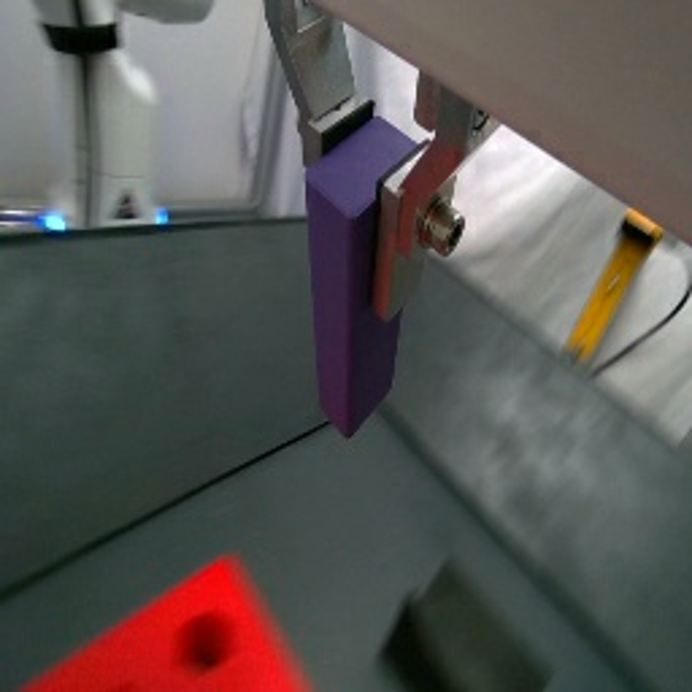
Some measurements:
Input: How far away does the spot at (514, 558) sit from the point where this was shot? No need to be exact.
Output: 21 inches
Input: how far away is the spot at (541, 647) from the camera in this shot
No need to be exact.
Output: 18 inches
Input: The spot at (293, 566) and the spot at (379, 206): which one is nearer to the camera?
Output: The spot at (379, 206)
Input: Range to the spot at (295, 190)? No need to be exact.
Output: 40 inches
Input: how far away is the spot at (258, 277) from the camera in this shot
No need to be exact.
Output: 20 inches
